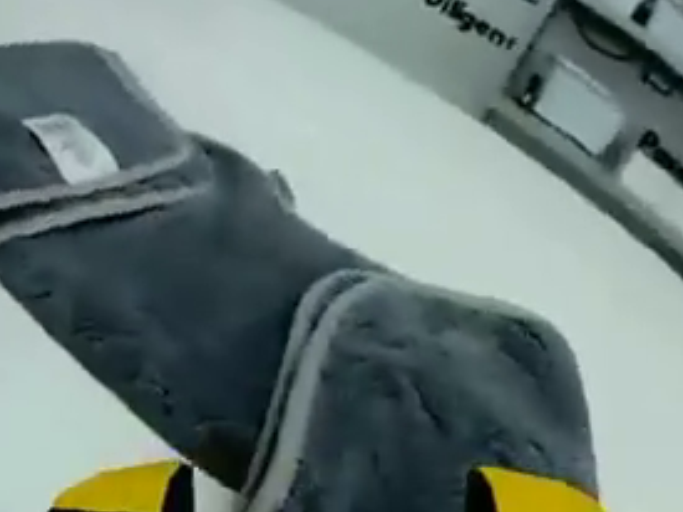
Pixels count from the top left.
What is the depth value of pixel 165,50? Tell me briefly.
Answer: Roughly 45.7 cm.
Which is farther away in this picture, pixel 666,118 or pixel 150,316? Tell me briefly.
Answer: Looks like pixel 666,118.
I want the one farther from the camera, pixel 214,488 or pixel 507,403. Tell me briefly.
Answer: Pixel 507,403.
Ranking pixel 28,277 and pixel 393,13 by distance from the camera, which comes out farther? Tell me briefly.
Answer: Pixel 393,13 is the farther one.
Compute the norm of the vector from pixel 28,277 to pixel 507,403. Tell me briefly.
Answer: That's roughly 19.7 cm.
